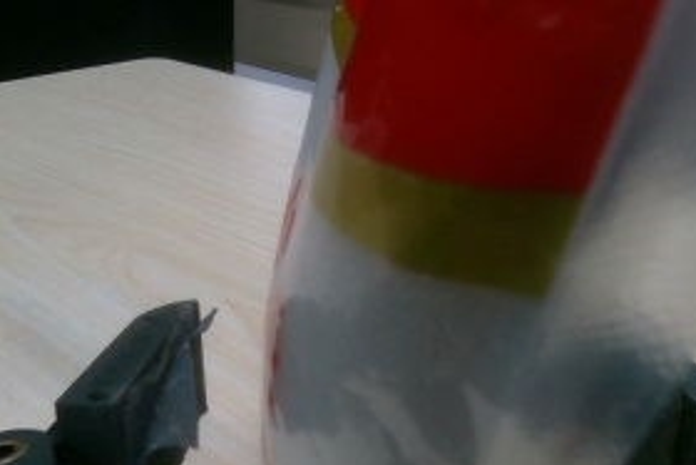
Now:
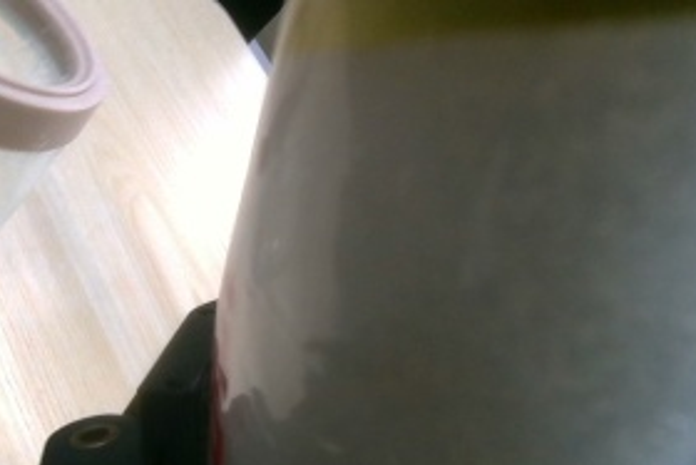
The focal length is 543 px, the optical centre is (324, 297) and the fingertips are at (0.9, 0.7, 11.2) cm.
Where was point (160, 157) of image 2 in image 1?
[146, 214]
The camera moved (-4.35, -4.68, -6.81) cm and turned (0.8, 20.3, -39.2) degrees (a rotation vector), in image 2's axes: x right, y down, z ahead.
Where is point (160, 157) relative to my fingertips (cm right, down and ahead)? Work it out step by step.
Same point in image 1: (146, 214)
Lens distortion: small
Corrected for the turn = (146, 214) rotated by (-0.8, -20.3, 39.2) degrees = (29, 27)
Disparity in x = 29 − 160 = -131 px
Pixels from centre = 29 − 324 = -295 px
Depth = (focal length × move right − pixels from centre × move ahead) ÷ disparity = (543 × (-4.35) − (-295) × (-6.81)) ÷ (-131) = (-2362.05 − 2008.95) ÷ (-131) = -4371 ÷ (-131) = 33.4 cm
Right of the camera = (x − centre x) × depth ÷ focal length = (160 − 324) × 33.4 ÷ 543 = -10.1 cm
Down from the camera = (y − centre y) × depth ÷ focal length = (157 − 297) × 33.4 ÷ 543 = -8.6 cm
From the fingertips = (right, down, depth) − fingertips = (-10.1, -8.6, 33.4) − (0.9, 0.7, 11.2) = (-11.0, -9.3, 22.2) cm
If I closed now, would that point be between the fingertips? no
